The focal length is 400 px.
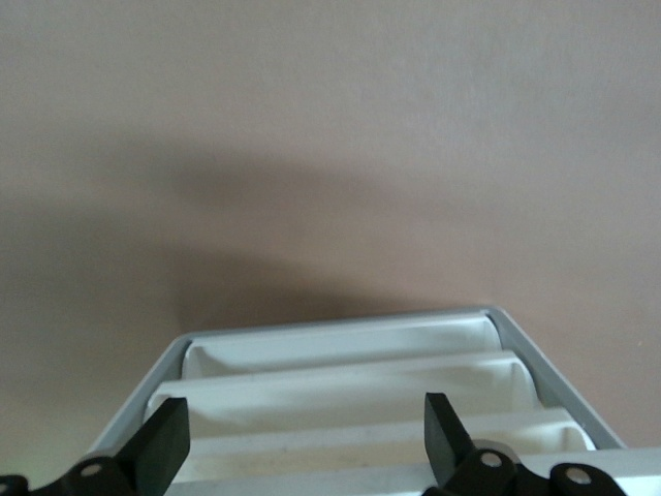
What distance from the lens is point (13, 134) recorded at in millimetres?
300

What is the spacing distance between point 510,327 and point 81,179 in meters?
0.351

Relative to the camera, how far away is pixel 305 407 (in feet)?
0.899

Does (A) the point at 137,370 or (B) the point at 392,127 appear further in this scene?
(A) the point at 137,370

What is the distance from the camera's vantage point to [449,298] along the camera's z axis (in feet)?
1.139

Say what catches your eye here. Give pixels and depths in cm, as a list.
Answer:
- stepped white drawer fronts (342, 398): 27.2 cm

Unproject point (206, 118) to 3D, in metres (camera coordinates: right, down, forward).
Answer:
(-0.095, -0.100, 0.297)

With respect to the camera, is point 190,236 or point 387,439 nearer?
point 387,439

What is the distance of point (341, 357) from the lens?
33.4cm

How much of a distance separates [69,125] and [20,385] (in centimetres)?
25.3

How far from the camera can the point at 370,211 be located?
32.2 cm

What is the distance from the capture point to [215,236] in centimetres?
32.7

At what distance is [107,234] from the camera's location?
32.6cm

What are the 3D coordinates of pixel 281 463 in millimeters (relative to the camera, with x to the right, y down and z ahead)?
(-27, 107, 202)

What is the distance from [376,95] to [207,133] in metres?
0.130

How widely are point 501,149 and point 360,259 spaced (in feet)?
0.457

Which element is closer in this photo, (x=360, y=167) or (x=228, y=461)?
(x=228, y=461)

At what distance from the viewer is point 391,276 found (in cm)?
34.0
